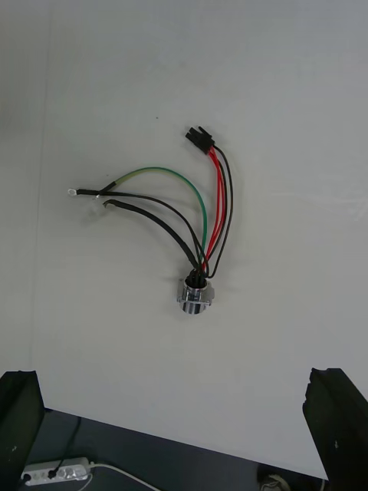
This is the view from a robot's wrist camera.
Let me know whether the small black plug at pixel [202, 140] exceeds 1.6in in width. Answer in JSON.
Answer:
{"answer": false}
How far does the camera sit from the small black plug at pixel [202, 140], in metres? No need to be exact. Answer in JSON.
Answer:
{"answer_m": 0.27}
